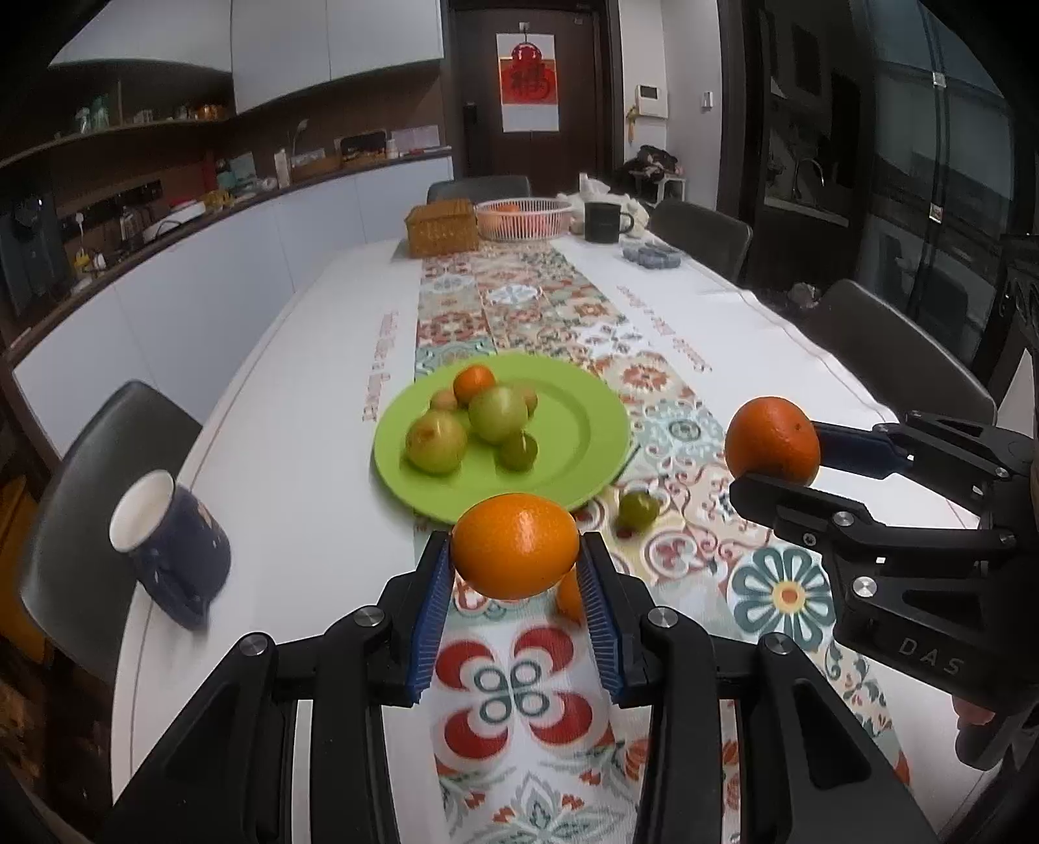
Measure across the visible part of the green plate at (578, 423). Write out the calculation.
Physical span ≈ 21.8 cm
Edges: (373, 450), (628, 421)
Apparent span = √((628 − 373)² + (450 − 421)²) = 257 px
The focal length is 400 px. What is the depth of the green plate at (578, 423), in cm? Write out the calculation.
Distance = focal length × physical span ÷ apparent span = 400 × 21.8 ÷ 257 = 33.9 cm
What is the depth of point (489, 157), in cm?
188.2
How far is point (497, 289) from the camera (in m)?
0.636
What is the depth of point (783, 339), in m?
0.493
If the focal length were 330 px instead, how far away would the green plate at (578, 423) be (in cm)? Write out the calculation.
Distance = focal length × physical span ÷ apparent span = 330 × 21.8 ÷ 257 = 28.0 cm
